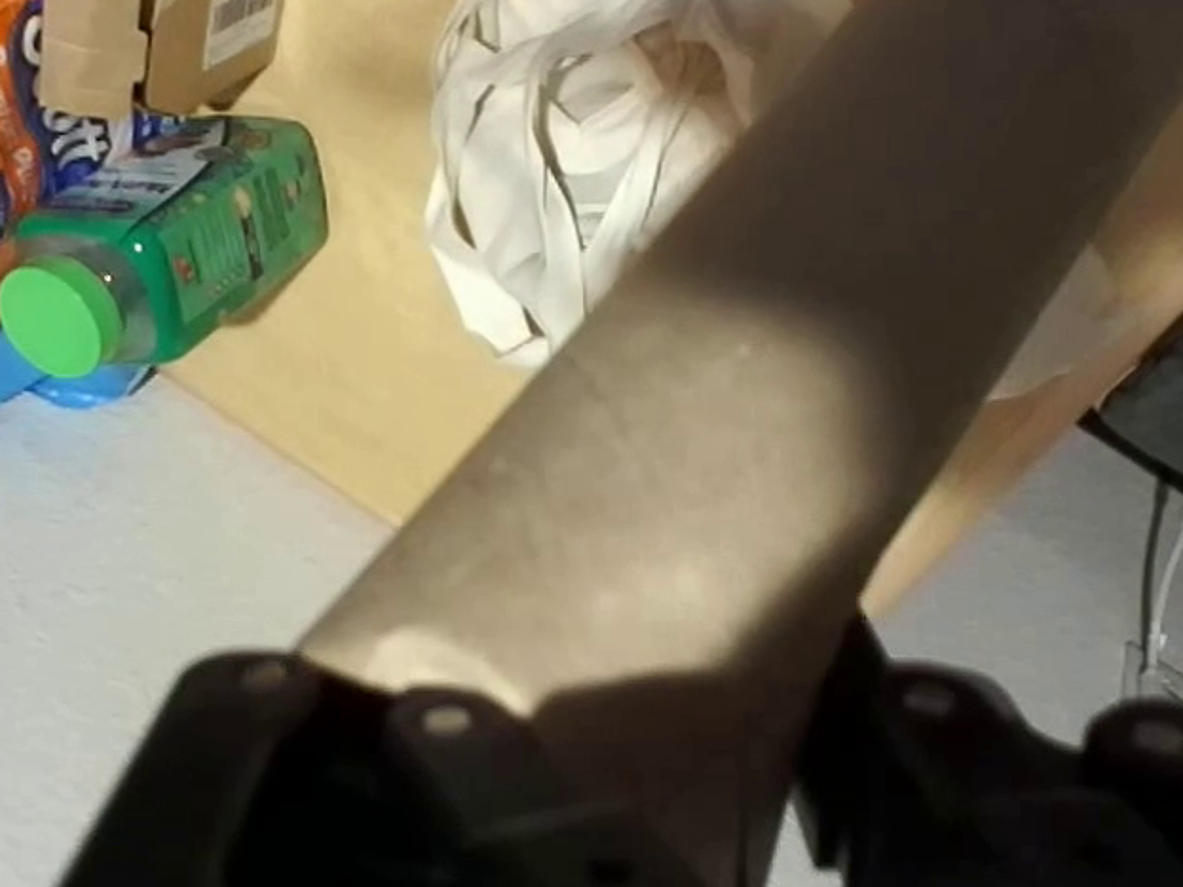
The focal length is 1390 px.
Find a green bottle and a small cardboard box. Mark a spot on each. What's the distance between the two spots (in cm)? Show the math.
Green bottle: pixel (209, 244), depth ≈ 69.9 cm
Small cardboard box: pixel (215, 8), depth ≈ 68.6 cm
Difference across the image ≈ 11.4 cm
Depth difference = 69.9 - 68.6 = 1.3 cm
Distance = √(difference across the image² + depth difference²) = √(11.4² + 1.3²) = 11.5 cm
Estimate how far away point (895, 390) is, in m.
0.146
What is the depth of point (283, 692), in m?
0.121
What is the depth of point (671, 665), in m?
0.130
